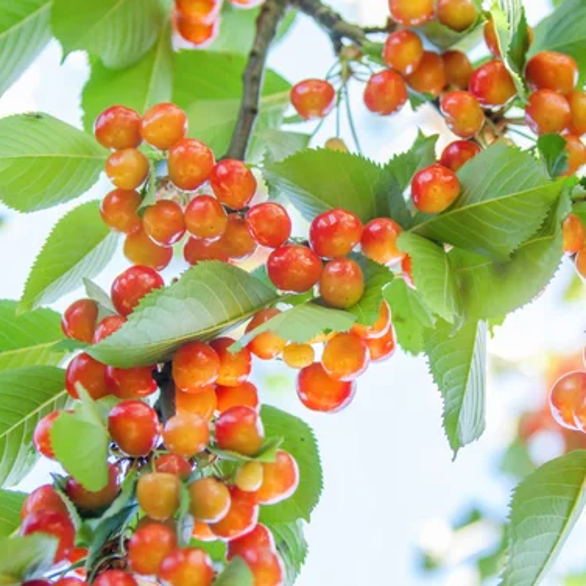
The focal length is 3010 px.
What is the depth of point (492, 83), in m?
1.252
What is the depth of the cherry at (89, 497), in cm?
110.7
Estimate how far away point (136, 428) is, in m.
1.110
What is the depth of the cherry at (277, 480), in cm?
112.4
